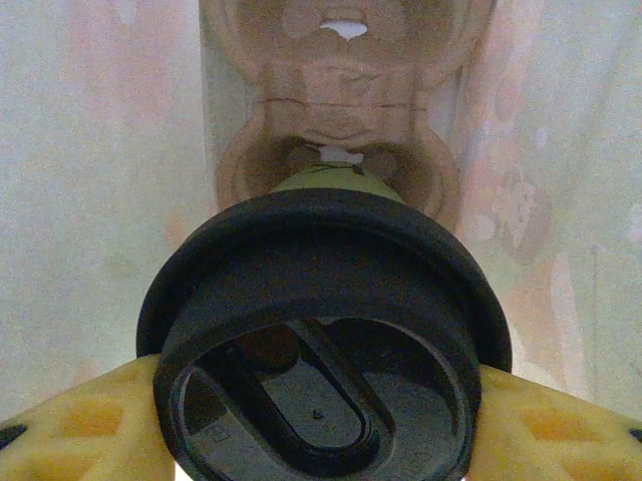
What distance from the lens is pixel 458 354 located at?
7.1 cm

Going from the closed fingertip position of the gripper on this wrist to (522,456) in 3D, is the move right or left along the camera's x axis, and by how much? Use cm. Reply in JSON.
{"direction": "right", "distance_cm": 3.3}

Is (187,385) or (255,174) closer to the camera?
(187,385)

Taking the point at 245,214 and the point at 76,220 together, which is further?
the point at 76,220

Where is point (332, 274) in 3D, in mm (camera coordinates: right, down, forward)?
(1, 7, 71)

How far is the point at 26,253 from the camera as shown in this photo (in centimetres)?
21.5

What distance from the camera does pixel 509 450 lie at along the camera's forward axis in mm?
72

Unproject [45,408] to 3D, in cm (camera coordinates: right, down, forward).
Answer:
(-5.0, 3.1, 7.0)

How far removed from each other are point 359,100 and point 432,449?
0.411 ft

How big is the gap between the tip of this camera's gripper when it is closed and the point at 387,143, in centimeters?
10.4

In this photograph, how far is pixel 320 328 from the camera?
0.238 feet

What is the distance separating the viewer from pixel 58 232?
0.21 meters

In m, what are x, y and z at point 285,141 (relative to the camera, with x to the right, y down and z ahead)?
(-0.016, -0.040, 0.163)

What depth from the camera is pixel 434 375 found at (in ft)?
0.24

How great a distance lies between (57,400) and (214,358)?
30 millimetres

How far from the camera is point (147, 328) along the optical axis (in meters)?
0.09

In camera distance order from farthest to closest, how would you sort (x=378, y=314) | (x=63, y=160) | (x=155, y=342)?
(x=63, y=160) > (x=155, y=342) > (x=378, y=314)

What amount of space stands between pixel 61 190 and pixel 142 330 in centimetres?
15.0

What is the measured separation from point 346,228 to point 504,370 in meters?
0.05

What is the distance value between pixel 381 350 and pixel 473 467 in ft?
0.13

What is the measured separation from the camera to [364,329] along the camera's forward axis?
7.2 cm

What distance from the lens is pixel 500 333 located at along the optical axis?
9.0 centimetres

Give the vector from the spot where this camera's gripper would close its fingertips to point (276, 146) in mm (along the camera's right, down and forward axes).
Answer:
(-21, -73, 71)

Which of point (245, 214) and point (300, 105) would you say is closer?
point (245, 214)

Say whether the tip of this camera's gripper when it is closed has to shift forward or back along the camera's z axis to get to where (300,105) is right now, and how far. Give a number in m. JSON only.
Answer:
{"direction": "forward", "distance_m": 0.065}

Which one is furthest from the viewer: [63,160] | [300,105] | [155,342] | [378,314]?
[63,160]

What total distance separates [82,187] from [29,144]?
31 millimetres
